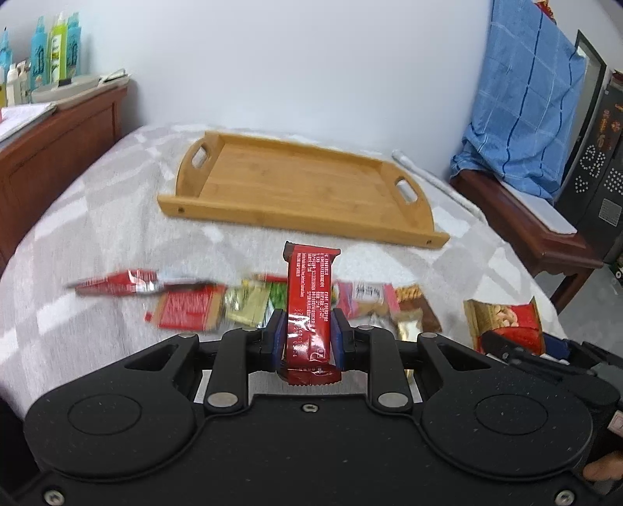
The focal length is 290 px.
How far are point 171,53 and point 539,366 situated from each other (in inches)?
33.63

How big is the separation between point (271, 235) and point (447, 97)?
698mm

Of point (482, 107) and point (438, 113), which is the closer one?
point (482, 107)

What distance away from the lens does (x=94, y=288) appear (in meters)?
0.21

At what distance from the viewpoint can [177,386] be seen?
0.07 metres

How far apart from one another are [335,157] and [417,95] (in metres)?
0.37

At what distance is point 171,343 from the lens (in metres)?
0.09

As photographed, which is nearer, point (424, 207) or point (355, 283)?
point (355, 283)

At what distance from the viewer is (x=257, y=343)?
103mm

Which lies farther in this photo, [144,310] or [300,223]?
[300,223]

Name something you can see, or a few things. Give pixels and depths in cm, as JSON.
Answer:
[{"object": "wooden tray", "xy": [295, 187], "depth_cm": 42.0}, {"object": "long red bar", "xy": [310, 307], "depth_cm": 15.0}]

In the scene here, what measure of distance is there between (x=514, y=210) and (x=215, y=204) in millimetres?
671

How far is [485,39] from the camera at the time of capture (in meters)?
0.56

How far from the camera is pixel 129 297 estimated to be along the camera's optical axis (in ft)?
0.76

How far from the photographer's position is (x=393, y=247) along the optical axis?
0.37m

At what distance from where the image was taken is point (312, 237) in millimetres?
349

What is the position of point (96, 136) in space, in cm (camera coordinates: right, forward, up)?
(-45.5, 46.3, 23.3)

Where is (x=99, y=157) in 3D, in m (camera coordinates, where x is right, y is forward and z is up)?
(-0.465, 0.496, 0.194)
